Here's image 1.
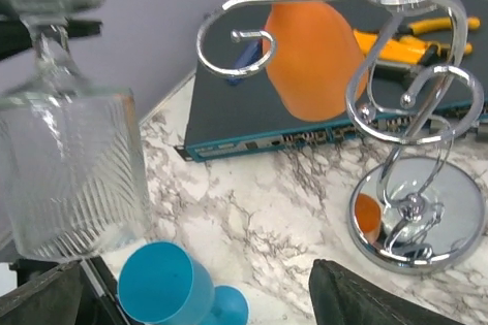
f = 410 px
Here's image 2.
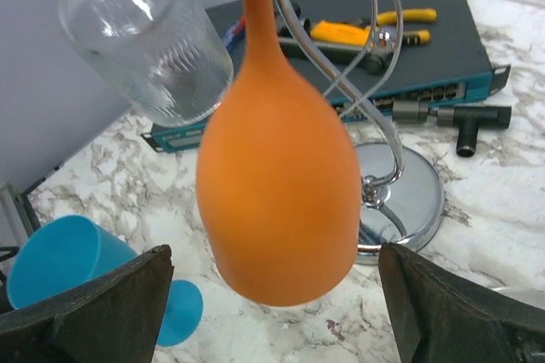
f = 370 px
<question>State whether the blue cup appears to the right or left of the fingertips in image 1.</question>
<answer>left</answer>
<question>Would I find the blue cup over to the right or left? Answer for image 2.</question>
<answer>left</answer>
